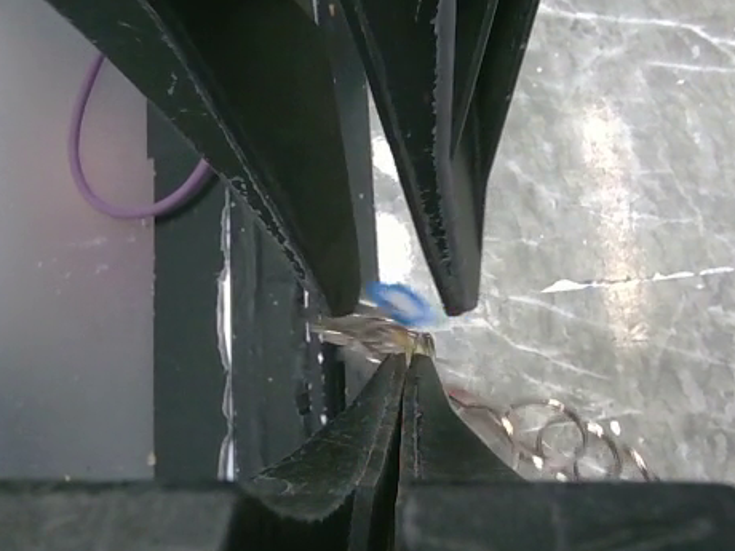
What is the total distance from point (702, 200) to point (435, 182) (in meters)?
0.315

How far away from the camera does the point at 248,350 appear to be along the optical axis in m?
0.414

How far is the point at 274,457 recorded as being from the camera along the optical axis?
394 millimetres

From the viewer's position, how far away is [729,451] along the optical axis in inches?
12.81

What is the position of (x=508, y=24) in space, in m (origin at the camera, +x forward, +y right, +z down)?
(0.131, 0.030, -0.053)

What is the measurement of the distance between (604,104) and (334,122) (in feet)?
0.971

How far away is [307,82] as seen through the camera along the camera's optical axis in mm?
142

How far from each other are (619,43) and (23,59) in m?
0.454

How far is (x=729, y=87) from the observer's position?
0.372 meters

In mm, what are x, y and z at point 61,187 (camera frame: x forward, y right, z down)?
(485, -224, -64)

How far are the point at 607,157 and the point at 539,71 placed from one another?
7.6 cm

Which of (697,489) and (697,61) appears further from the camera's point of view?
(697,61)

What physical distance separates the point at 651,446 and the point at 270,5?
312 millimetres

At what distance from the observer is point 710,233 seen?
0.355 metres

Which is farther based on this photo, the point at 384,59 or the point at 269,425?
the point at 269,425

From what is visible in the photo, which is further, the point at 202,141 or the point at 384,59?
the point at 202,141

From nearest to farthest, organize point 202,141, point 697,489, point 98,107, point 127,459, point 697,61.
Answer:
point 697,489 → point 202,141 → point 697,61 → point 127,459 → point 98,107

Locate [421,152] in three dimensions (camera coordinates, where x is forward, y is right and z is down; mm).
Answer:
(107, 9, -21)

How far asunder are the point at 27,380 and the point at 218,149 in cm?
40.4

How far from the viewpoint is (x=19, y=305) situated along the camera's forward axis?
469mm

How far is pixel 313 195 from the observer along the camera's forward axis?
0.139 meters

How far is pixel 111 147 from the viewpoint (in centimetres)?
48.1

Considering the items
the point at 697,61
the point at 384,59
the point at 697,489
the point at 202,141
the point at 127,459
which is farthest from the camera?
the point at 127,459
